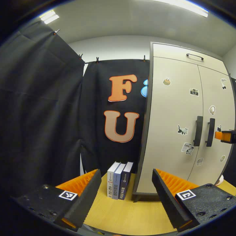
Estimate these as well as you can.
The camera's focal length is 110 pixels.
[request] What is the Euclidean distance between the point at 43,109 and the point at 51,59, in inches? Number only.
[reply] 17.7
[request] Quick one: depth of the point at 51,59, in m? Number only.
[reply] 0.568
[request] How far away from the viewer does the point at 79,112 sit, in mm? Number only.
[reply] 1067
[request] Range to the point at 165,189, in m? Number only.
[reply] 0.079
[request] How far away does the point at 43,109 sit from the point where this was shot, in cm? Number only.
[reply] 63.2
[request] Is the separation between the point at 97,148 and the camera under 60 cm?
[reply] no
